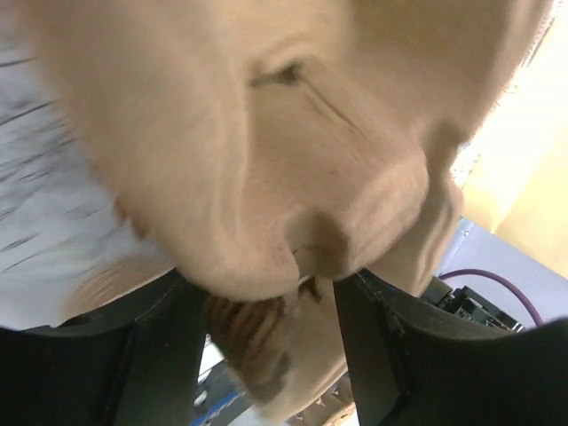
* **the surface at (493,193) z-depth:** 377 millimetres
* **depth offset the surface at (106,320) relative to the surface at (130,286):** -66 millimetres
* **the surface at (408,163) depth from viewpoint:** 118 millimetres
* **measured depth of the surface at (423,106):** 135 millimetres
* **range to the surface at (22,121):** 83 millimetres
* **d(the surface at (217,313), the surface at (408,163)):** 86 millimetres
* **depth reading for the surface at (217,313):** 128 millimetres
